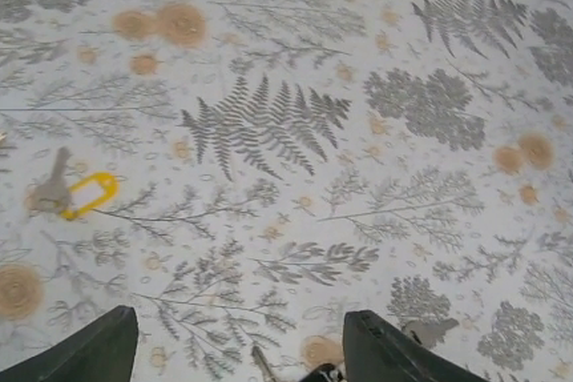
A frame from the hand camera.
Prompt: How far ahead of the fingertips is the bare silver key at <51, 197>, measured along the gripper's pointing direction?
Response: In the pointing direction, the distance still to close between the jaws and the bare silver key at <51, 197> is 18.6 cm.

Prompt: Need the left-right offset of the yellow tag wrt the fingertips.
Response: Laterally, the yellow tag lies away from the gripper tips by 10.9 cm left.

Prompt: Checking: how far is the yellow tag from my camera right now?
Response: The camera sees the yellow tag at a depth of 37.7 cm.

Prompt: From the wrist camera, does the bare silver key at <51, 197> show up left or right of the gripper?
Response: Relative to the gripper, the bare silver key at <51, 197> is on the left.

